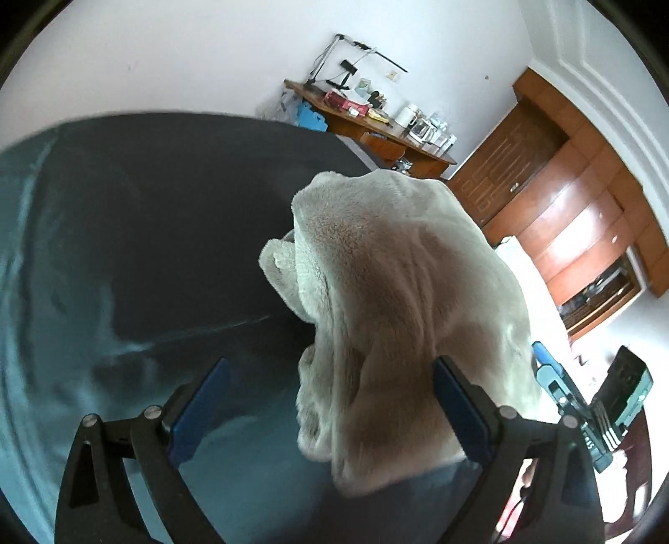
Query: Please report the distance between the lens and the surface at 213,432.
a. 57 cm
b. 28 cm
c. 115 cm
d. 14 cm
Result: d.
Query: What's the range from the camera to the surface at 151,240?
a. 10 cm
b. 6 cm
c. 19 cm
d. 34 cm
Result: c.
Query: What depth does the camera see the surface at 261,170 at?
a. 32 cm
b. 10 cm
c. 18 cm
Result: a.
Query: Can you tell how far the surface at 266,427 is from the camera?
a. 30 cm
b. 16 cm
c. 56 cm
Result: b.
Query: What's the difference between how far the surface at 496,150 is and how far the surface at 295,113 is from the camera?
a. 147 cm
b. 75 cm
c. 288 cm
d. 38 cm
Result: a.
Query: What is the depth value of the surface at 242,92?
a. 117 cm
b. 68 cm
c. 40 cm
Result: a.
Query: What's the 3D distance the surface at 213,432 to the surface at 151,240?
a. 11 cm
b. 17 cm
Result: b.
